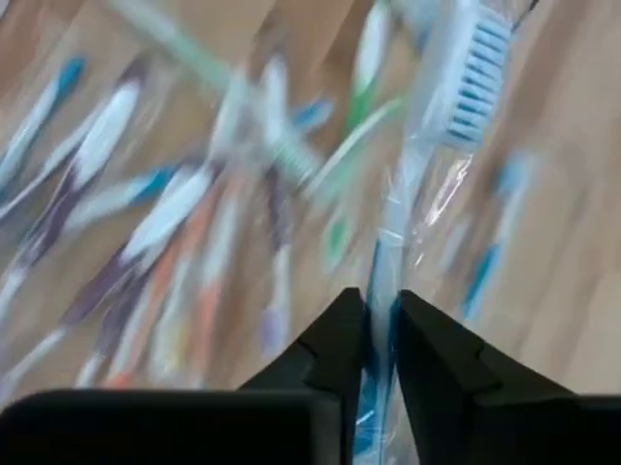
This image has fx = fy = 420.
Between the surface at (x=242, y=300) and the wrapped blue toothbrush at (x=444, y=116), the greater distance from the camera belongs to the surface at (x=242, y=300).
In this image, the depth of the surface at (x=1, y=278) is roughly 22.1 centimeters.
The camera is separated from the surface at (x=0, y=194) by 21.5 centimeters.
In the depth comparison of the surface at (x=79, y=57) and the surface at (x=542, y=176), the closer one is the surface at (x=79, y=57).
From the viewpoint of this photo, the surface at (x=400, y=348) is 9.3 centimeters away.
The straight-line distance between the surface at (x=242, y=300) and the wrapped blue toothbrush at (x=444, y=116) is 17.8 centimeters.
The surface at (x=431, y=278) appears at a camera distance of 27.7 centimeters.
